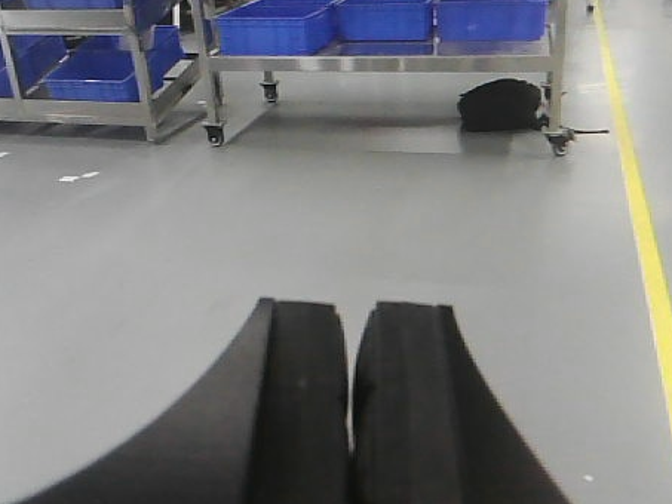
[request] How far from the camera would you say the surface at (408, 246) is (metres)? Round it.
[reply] 2.16
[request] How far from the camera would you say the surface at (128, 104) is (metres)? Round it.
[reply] 3.07
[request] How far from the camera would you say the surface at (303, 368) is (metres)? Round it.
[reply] 0.10
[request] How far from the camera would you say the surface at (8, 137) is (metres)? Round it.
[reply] 3.28
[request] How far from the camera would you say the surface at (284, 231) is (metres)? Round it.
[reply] 2.28
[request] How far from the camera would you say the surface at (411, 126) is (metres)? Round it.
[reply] 3.16
